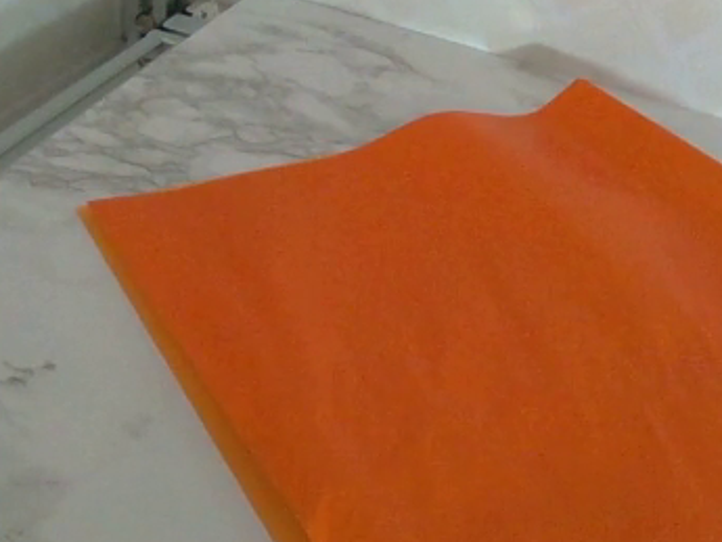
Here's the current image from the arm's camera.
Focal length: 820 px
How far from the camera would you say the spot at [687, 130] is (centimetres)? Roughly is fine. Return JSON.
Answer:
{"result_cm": 45}
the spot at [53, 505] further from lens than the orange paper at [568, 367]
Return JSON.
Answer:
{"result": false}
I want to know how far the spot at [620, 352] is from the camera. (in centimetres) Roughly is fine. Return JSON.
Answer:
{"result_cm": 29}
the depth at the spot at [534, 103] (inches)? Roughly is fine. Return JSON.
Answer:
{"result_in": 18}
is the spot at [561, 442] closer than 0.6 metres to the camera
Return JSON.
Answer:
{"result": true}
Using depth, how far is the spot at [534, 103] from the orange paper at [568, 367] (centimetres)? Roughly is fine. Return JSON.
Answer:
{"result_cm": 21}
